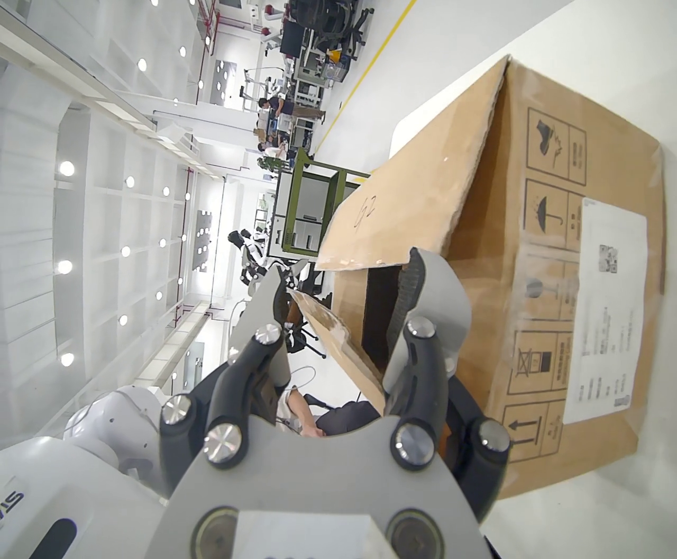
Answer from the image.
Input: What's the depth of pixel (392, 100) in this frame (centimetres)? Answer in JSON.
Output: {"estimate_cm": 213.2}
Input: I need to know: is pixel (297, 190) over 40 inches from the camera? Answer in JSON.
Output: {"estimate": true}
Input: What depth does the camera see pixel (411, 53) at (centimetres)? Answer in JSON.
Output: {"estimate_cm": 187.5}
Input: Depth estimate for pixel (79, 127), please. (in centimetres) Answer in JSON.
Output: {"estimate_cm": 360.2}
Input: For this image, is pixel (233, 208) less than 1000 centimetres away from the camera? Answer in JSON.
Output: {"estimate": true}
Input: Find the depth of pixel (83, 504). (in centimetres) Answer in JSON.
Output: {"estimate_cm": 22.5}
